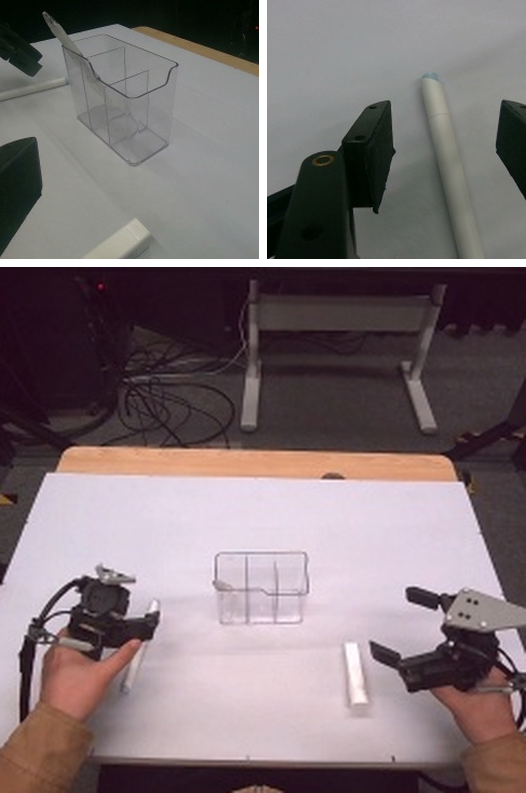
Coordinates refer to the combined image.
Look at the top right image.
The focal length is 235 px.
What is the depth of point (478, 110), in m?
0.15
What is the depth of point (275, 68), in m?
0.15
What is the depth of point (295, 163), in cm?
13.7
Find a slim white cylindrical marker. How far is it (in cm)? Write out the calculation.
Location: (445, 157)
Edges: (439, 169), (462, 164)
Size in pixels = √((462 - 439)² + (169 - 164)²) = 24 px
Actual size ≈ 1.3 cm
Depth = focal length · actual size / size in pixels = 235 · 1.3 / 24 = 12.7 cm
